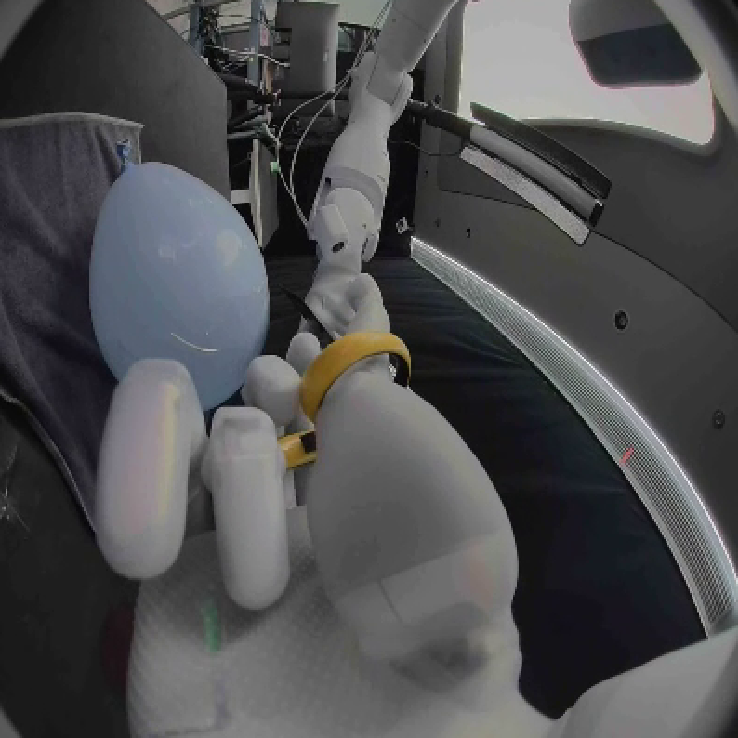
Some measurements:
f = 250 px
* **greater camera distance (the balloon at (181,281), the point at (521,363)):** The point at (521,363)
* **the balloon at (181,281) to the point at (569,355) straight line:** 1.706m
* **distance camera to the point at (517,458):** 0.954m
